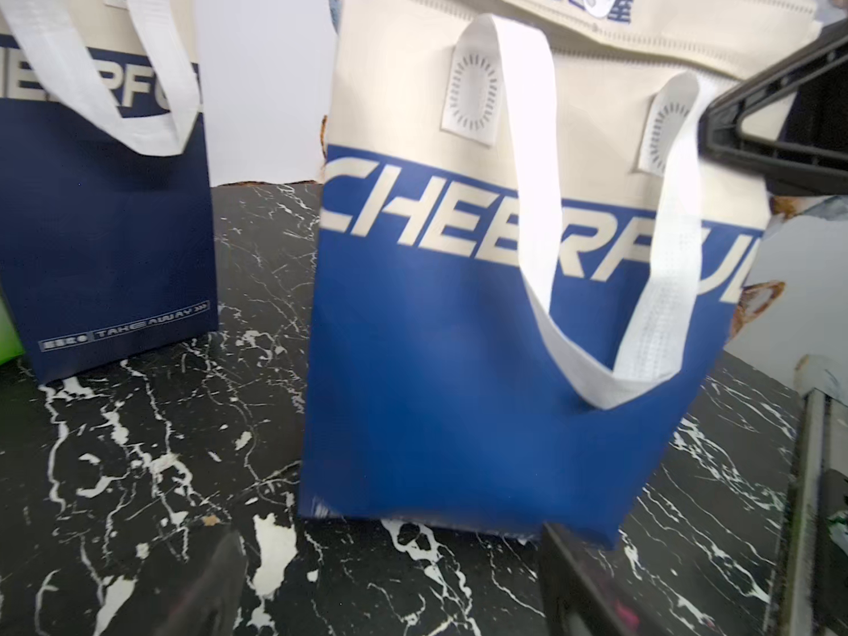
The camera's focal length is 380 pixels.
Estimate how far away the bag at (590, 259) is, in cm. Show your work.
True size ≈ 18.0 cm
Edges: (320, 233), (745, 274)
Size in pixels = √((745 - 320)² + (274 - 233)²) = 427 px
Distance = focal length · true size / size in pixels = 380 · 18.0 / 427 = 16.0 cm
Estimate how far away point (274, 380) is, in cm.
30.5
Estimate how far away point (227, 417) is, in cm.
27.0
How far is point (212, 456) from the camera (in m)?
0.25
